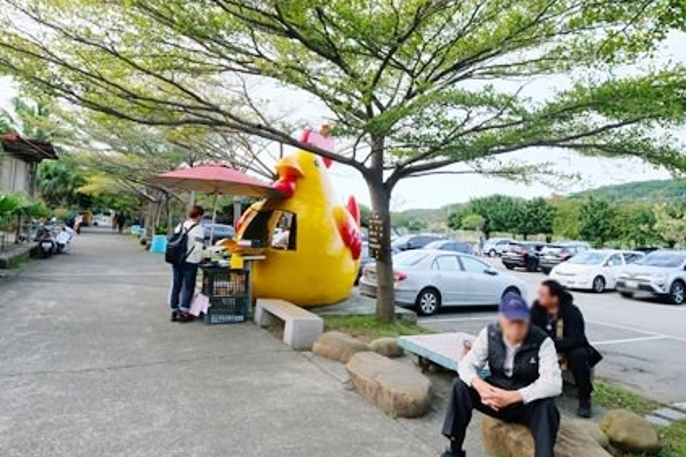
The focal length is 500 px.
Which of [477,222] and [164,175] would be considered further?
[477,222]

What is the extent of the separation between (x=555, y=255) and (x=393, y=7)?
851 inches

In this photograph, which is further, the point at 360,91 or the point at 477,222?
the point at 477,222

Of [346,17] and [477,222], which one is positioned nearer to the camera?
[346,17]

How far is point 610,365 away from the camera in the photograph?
8030mm

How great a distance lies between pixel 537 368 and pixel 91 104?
281 inches

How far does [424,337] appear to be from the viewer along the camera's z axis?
623cm

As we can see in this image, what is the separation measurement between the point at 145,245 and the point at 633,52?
2876 cm

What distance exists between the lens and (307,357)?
6951 mm

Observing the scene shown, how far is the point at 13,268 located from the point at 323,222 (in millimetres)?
10540

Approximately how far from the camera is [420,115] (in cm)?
692

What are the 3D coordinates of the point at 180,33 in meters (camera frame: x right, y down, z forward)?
(-2.50, -3.02, 7.51)

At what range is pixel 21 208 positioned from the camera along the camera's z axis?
40.7 feet

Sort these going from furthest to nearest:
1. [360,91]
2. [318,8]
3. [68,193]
[68,193] → [360,91] → [318,8]

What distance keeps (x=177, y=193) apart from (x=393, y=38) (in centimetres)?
2456

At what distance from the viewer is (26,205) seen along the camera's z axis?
1293 cm

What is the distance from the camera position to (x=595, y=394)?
611 cm

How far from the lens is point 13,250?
55.6ft

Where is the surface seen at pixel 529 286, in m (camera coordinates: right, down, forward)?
(6.44, 1.92, 17.62)

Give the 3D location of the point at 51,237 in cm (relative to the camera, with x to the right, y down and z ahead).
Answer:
(-1121, 27, 1956)

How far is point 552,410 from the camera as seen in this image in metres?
3.69

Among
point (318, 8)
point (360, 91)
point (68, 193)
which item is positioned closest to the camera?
point (318, 8)

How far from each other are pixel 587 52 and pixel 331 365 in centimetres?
610
